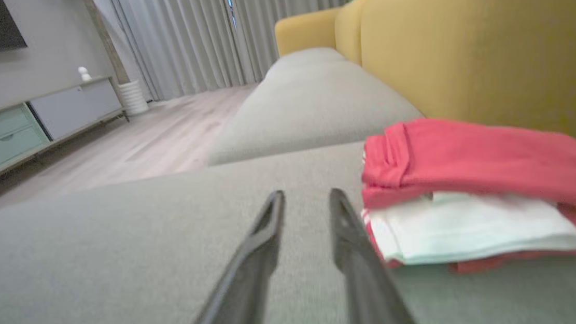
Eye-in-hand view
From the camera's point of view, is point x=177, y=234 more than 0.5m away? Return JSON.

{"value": false}

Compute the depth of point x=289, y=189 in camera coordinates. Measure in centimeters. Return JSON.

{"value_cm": 31.0}

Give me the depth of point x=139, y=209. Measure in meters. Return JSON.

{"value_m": 0.344}

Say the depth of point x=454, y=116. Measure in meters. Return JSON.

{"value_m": 0.534}

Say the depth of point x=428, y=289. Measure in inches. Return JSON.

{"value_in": 6.6}

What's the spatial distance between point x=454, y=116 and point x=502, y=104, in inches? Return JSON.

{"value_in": 3.4}

